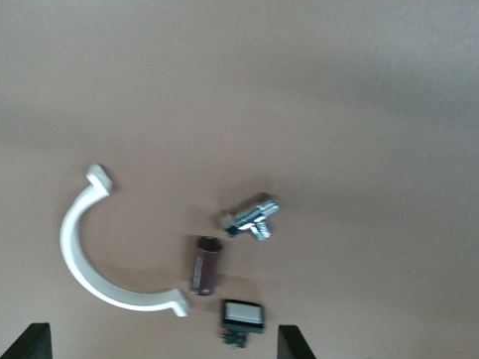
When listing objects in order starting from the image's left edge, does the shiny metal fitting come before or after the gripper?
Answer:
after
Which way, left or right, would I slide the gripper in a photo edit to move it toward the shiny metal fitting?
Answer:
right
